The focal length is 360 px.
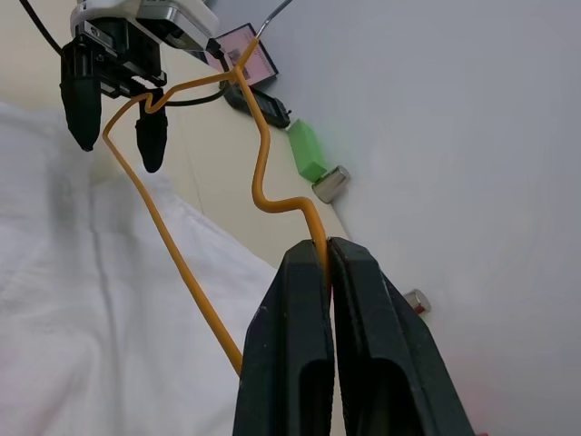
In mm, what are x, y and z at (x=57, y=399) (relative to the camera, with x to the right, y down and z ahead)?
(-150, 119, 232)

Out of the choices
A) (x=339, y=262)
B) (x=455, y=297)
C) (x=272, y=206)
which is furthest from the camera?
(x=455, y=297)

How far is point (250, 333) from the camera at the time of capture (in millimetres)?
68

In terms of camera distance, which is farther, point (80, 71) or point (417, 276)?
point (417, 276)

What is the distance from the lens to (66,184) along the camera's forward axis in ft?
1.117

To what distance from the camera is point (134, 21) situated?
26.4 centimetres

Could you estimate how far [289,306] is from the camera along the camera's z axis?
2.63 inches

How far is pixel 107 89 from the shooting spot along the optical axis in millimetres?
308

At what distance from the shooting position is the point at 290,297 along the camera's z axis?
69 mm

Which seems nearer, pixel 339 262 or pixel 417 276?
pixel 339 262

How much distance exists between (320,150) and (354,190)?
14.8cm

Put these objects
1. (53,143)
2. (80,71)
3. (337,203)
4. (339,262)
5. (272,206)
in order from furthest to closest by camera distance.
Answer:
(337,203), (53,143), (80,71), (272,206), (339,262)

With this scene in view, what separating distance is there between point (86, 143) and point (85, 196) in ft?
0.305

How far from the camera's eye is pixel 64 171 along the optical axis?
0.348 m

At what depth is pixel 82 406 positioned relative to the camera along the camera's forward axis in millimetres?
238

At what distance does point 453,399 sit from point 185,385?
28.8cm

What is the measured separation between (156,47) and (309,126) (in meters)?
0.676

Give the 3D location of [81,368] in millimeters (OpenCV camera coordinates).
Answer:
(-146, 107, 252)

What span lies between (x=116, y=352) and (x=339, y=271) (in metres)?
0.261

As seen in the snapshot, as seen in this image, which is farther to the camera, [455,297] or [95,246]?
[455,297]

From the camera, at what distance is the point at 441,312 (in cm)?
63.4

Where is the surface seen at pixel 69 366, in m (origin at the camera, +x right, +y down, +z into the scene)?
(-0.152, 0.104, 0.248)

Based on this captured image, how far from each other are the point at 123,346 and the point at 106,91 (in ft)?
0.713
